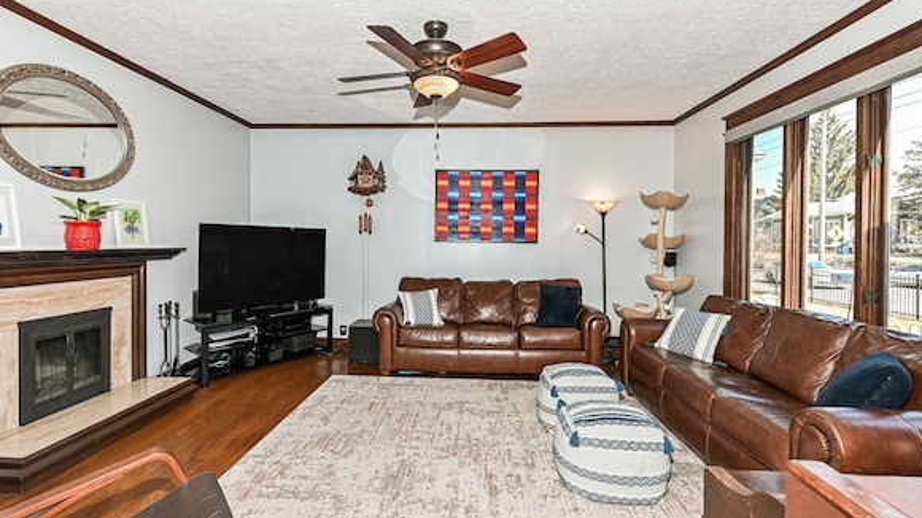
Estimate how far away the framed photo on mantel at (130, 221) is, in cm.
409.4
